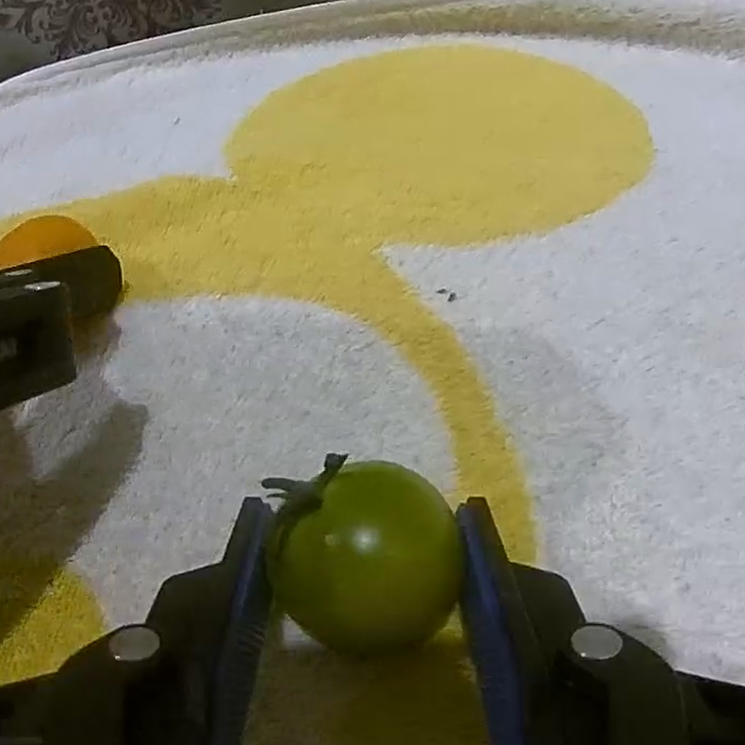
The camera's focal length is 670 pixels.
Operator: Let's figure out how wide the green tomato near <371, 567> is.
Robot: around 1.3 in
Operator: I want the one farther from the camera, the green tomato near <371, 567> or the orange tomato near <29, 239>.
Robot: the orange tomato
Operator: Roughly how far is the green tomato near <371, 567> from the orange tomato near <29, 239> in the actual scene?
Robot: around 5.4 in
